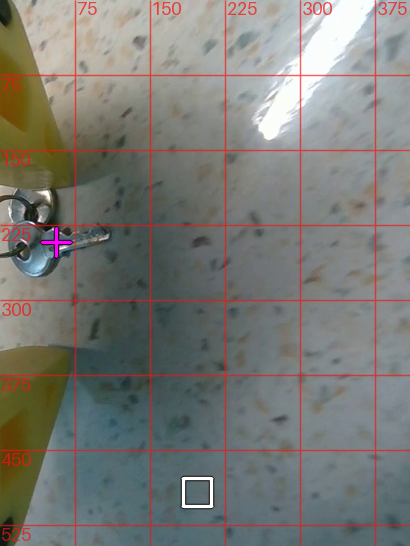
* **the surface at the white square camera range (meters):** 0.078
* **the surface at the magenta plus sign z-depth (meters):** 0.091
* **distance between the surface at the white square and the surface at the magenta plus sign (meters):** 0.063
